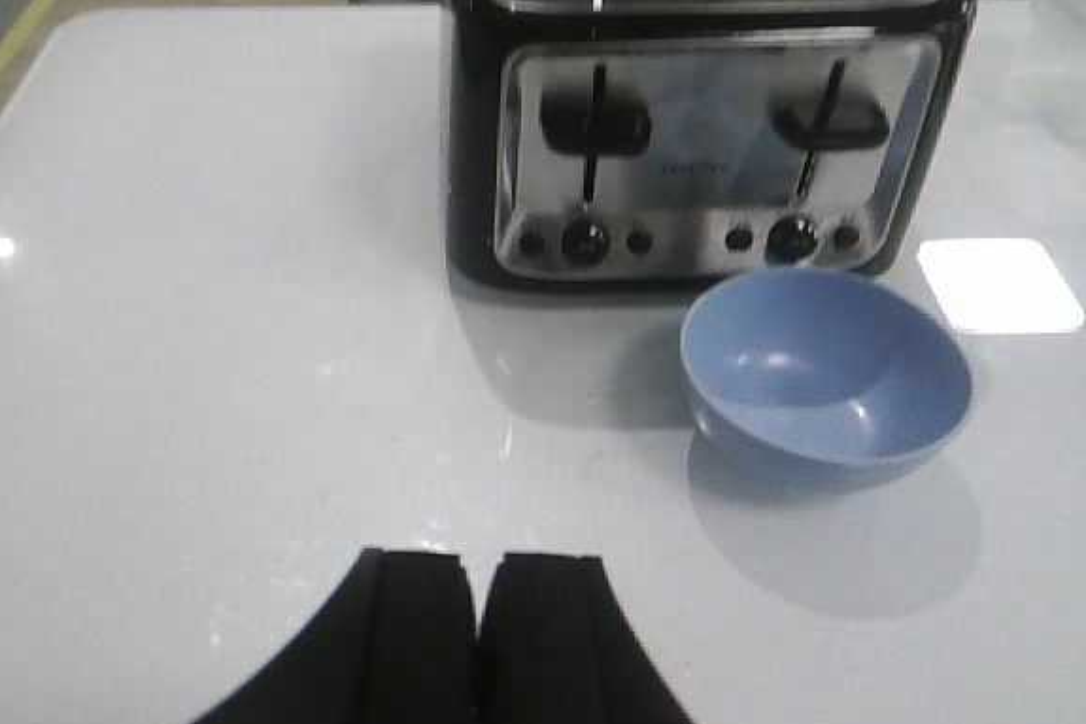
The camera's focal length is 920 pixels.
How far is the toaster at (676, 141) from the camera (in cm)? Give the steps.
Actual span ≈ 25.0 cm
Endpoints: (450, 141), (935, 141)
Apparent span = 935 - 450 = 485 px
Distance from the camera = focal length · actual span / apparent span = 920 · 25.0 / 485 = 47.4 cm
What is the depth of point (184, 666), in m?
0.396
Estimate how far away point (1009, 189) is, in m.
0.628
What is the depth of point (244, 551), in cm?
43.5
